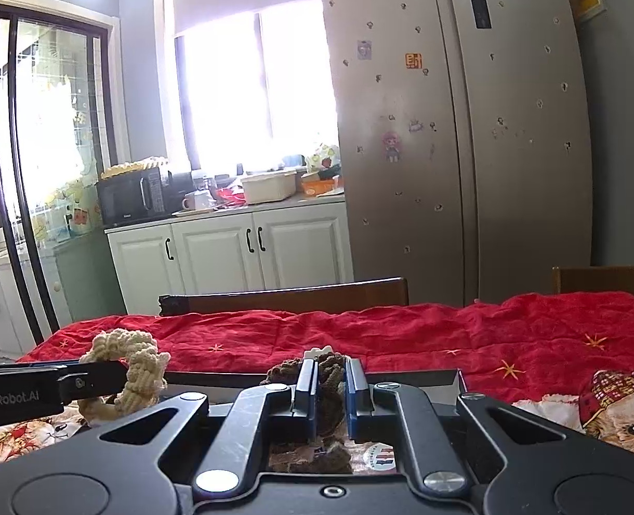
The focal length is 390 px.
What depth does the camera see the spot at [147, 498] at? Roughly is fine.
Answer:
0.05 metres
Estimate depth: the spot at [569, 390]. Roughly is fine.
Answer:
0.28 metres
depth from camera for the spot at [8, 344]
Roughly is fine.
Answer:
2.17 metres
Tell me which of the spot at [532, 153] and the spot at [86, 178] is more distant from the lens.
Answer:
the spot at [86, 178]
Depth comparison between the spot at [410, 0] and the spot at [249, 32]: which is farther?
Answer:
the spot at [249, 32]
